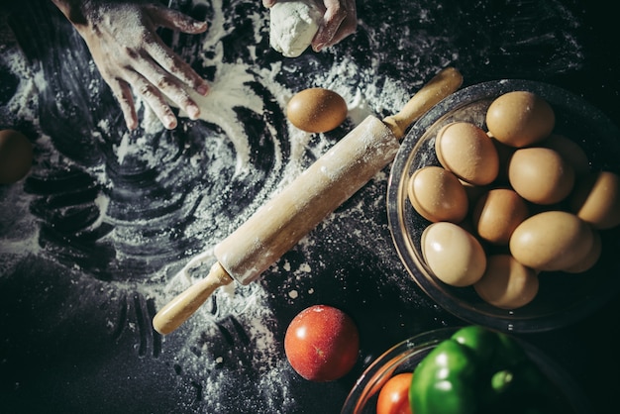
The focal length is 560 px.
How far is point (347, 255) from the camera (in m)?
0.539
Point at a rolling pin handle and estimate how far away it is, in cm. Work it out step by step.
Position in the image: (189, 300)
Endpoints: (155, 330), (225, 270)
Size in the image = √((225 - 155)² + (330 - 270)²) = 92 px
Physical size ≈ 7.9 cm
Distance = focal length × physical size / size in the image = 560 × 7.9 / 92 = 48.1 cm
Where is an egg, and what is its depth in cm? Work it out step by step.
Position in the image: (552, 241)
Endpoints: (509, 246), (593, 236)
Size in the image = √((593 - 509)² + (246 - 236)²) = 85 px
Physical size ≈ 6.4 cm
Distance = focal length × physical size / size in the image = 560 × 6.4 / 85 = 42.2 cm
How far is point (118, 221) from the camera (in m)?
0.577
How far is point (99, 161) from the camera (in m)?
0.588
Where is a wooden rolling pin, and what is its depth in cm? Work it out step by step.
Position in the image: (307, 201)
Endpoints: (155, 329), (459, 73)
Size in the image = √((459 - 155)² + (329 - 73)²) = 397 px
Physical size ≈ 34.5 cm
Distance = focal length × physical size / size in the image = 560 × 34.5 / 397 = 48.7 cm
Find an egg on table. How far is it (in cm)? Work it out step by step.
Position in the image: (316, 110)
Endpoints: (286, 110), (348, 109)
Size in the image = √((348 - 286)² + (110 - 109)²) = 62 px
Physical size ≈ 5.6 cm
Distance = focal length × physical size / size in the image = 560 × 5.6 / 62 = 50.6 cm
